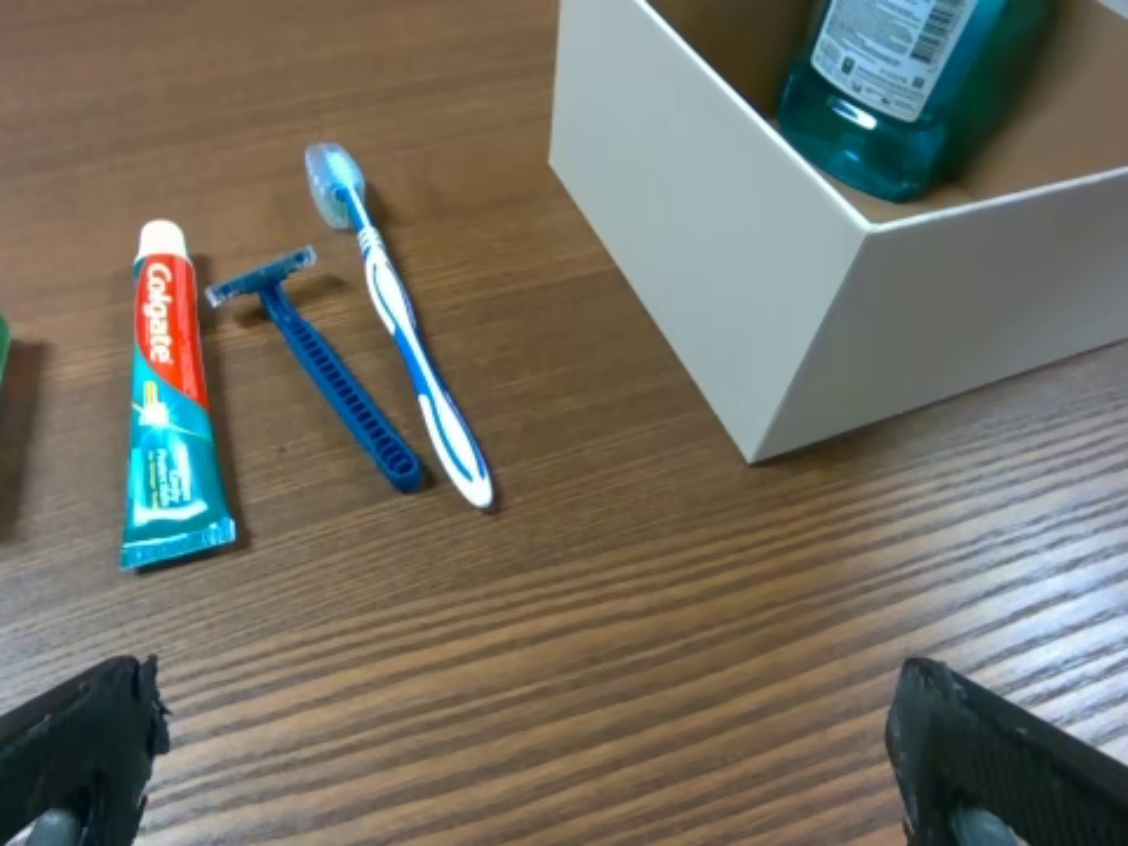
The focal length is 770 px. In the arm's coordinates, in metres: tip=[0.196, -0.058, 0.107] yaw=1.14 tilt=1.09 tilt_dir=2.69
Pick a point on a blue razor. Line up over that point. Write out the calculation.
Blue razor: at (377, 435)
Where the gripper would land: (508, 840)
Error right in the picture: about -0.047 m
Error up in the picture: about 0.119 m
Picture right, in the arm's axes = (cos(yaw), sin(yaw)) = (cos(1.14), sin(1.14)) = (0.418, 0.909)
Picture up, in the arm's axes = (-sin(yaw), cos(yaw)) = (-0.909, 0.418)
Move = error right * picture right + error up * picture up = -0.047 * (0.418, 0.909) + 0.119 * (-0.909, 0.418) = (-0.128, 0.007) m
Target = tip + move = (0.196, -0.058) + (-0.128, 0.007) = (0.068, -0.051) m
Distance to move = sqrt((-0.128)^2 + 0.007^2) = 0.128 m
Lined up to begin with (within 0.02 m)? 0.128 >= 0.02, so no
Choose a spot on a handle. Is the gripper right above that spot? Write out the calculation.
Handle: at (457, 447)
Where the gripper would land: (508, 840)
Error right in the picture: about -0.020 m
Error up in the picture: about 0.114 m
Picture right, in the arm's axes = (cos(yaw), sin(yaw)) = (cos(1.14), sin(1.14)) = (0.418, 0.909)
Picture up, in the arm's axes = (-sin(yaw), cos(yaw)) = (-0.909, 0.418)
Move = error right * picture right + error up * picture up = -0.020 * (0.418, 0.909) + 0.114 * (-0.909, 0.418) = (-0.112, 0.029) m
Target = tip + move = (0.196, -0.058) + (-0.112, 0.029) = (0.084, -0.029) m
Distance to move = sqrt((-0.112)^2 + 0.029^2) = 0.116 m
Lined up (within 0.02 m)? 0.116 >= 0.02, so no
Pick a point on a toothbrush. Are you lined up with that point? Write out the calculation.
Toothbrush: at (334, 177)
Where the gripper would land: (508, 840)
Error right in the picture: about -0.078 m
Error up in the picture: about 0.238 m
Picture right, in the arm's axes = (cos(yaw), sin(yaw)) = (cos(1.14), sin(1.14)) = (0.418, 0.909)
Picture up, in the arm's axes = (-sin(yaw), cos(yaw)) = (-0.909, 0.418)
Move = error right * picture right + error up * picture up = -0.078 * (0.418, 0.909) + 0.238 * (-0.909, 0.418) = (-0.249, 0.029) m
Target = tip + move = (0.196, -0.058) + (-0.249, 0.029) = (-0.053, -0.029) m
Distance to move = sqrt((-0.249)^2 + 0.029^2) = 0.251 m
Lined up (within 0.02 m)? 0.251 >= 0.02, so no
